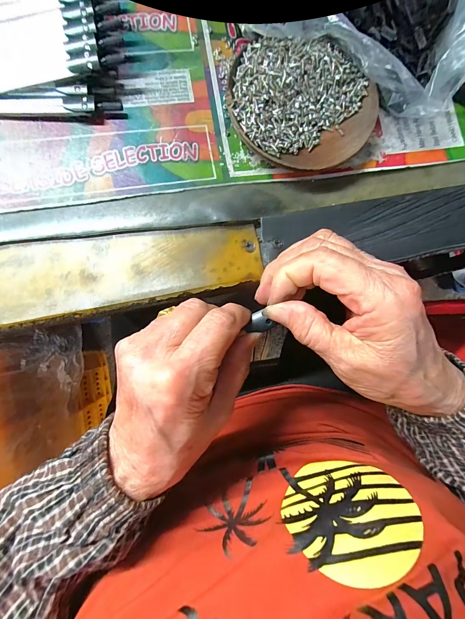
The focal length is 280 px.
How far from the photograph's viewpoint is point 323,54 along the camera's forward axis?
0.207 m

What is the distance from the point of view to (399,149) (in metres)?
0.233

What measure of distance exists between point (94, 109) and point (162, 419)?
0.225 m

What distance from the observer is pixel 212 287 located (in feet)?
0.695

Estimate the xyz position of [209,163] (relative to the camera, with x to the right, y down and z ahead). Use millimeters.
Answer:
(-18, -113, 216)

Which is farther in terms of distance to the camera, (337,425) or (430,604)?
(337,425)

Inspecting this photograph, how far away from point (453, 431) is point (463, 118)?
26.2 centimetres

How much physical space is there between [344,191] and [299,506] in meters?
0.232

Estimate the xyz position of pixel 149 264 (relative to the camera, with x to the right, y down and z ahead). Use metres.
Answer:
(-0.061, -0.033, 0.204)

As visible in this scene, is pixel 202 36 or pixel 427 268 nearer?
pixel 202 36

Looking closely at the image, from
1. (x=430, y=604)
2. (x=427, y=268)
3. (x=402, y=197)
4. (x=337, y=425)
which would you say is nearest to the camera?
(x=430, y=604)

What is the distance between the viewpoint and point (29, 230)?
0.197 m

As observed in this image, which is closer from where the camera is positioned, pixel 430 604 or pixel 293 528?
pixel 430 604

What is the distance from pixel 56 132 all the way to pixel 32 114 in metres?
0.020

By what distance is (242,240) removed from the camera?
216mm

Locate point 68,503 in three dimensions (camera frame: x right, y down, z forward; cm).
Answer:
(-9.2, 10.8, 15.5)

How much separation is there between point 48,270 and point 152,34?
0.205m

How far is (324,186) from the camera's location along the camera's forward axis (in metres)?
0.224

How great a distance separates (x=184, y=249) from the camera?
0.209 m

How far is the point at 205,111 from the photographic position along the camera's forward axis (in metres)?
0.222

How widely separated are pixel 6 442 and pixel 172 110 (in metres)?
0.523

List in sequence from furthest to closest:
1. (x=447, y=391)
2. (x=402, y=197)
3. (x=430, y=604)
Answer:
(x=402, y=197) > (x=447, y=391) > (x=430, y=604)

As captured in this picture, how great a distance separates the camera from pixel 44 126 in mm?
210
